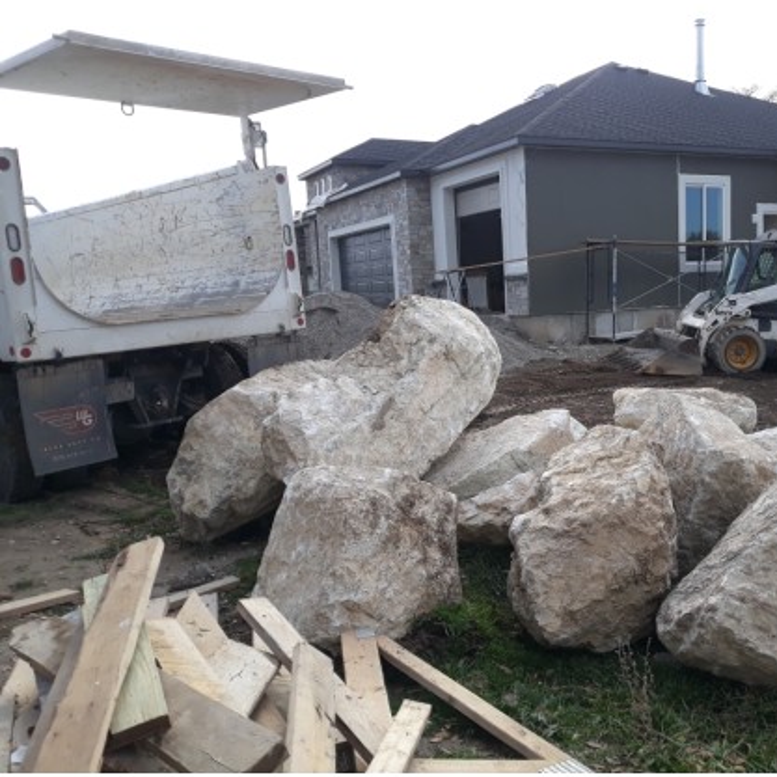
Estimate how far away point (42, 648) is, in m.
3.273
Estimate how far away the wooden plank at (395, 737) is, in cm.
304.7
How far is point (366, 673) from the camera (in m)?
3.646
